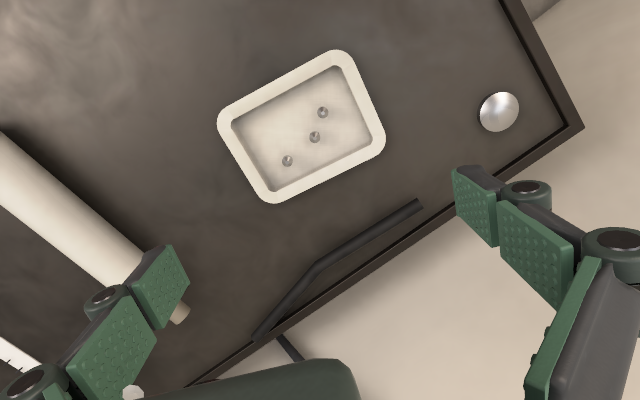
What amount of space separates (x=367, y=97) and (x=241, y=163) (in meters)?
0.16

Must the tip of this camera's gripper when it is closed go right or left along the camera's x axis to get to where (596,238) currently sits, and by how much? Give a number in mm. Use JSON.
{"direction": "right", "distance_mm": 76}

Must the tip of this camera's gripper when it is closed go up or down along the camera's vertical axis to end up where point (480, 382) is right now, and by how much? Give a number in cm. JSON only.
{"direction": "down", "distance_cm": 17.9}

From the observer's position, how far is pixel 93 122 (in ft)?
1.29

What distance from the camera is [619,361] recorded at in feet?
0.23

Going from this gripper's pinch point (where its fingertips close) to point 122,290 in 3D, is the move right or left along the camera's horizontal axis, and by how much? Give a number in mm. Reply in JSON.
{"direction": "left", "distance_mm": 75}

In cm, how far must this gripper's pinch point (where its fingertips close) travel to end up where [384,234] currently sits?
30.2

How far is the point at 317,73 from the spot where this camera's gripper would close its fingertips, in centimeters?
24.3

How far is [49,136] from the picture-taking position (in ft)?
1.31

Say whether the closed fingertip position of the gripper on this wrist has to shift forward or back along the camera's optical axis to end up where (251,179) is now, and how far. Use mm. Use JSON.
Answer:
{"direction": "forward", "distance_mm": 235}

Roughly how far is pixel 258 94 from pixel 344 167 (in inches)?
4.89

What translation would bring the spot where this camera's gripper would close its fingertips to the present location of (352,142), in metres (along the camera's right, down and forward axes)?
(0.041, -0.081, 0.237)

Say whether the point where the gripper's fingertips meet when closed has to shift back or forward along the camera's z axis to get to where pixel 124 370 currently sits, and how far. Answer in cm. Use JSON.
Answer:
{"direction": "back", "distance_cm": 4.9}

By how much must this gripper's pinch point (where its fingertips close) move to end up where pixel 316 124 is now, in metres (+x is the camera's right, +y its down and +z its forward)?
(-0.001, -0.101, 0.228)

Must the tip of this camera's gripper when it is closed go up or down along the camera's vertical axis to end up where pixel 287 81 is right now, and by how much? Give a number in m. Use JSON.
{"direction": "up", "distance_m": 0.139}

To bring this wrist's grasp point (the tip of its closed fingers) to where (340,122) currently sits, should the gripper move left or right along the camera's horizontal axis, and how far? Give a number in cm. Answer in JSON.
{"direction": "right", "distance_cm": 2.7}

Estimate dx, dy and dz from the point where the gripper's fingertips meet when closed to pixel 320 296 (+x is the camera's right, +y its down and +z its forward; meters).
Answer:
(0.004, 0.119, 0.311)

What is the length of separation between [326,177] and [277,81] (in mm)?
119

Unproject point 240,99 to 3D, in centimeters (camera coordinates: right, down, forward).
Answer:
(-8.5, -10.7, 37.2)

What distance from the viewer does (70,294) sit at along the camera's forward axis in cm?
48.0
